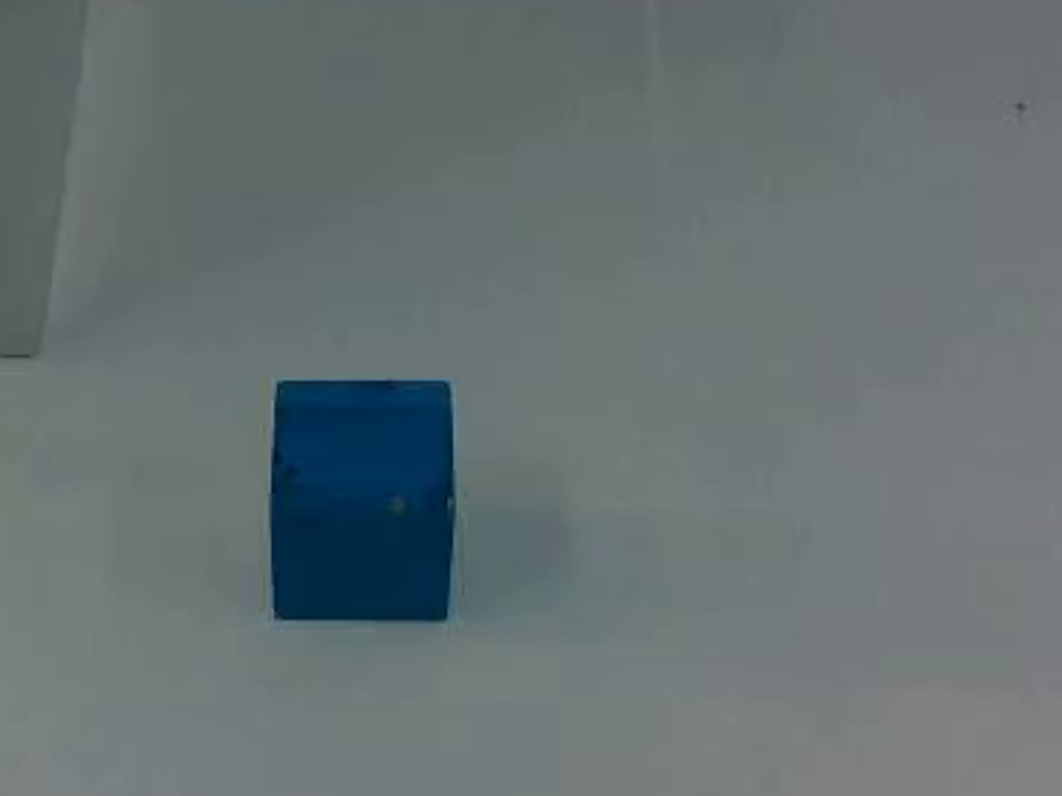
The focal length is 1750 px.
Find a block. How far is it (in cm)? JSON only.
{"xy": [365, 497], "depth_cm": 47.2}
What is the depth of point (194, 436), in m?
0.561
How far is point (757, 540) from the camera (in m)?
0.526
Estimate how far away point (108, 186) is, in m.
0.643
